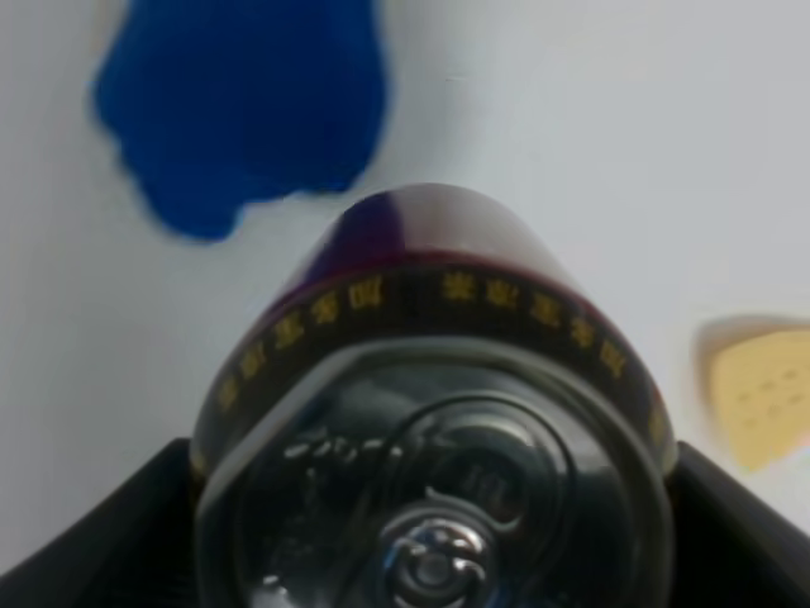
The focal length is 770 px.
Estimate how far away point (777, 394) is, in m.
0.291
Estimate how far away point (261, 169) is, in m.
0.257
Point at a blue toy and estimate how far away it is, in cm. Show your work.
Position in the image: (239, 101)
Edges: (99, 120), (382, 120)
Span in pixels = 382 - 99 = 283 px
Physical span ≈ 9.3 cm
Depth = focal length · physical span / span in pixels = 770 · 9.3 / 283 = 25.3 cm
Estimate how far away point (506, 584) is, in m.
0.088
